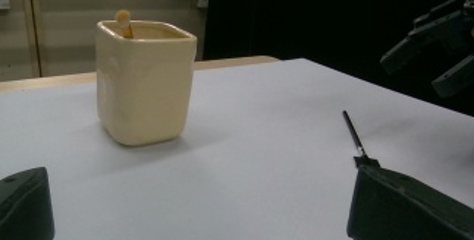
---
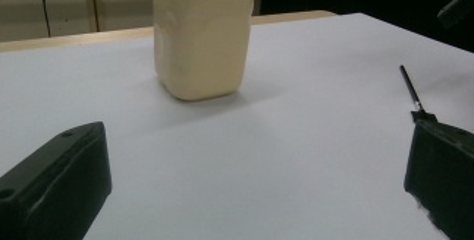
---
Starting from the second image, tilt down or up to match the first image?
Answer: Up.
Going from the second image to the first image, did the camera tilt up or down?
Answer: Up.
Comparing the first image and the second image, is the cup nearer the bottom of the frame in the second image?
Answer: No.
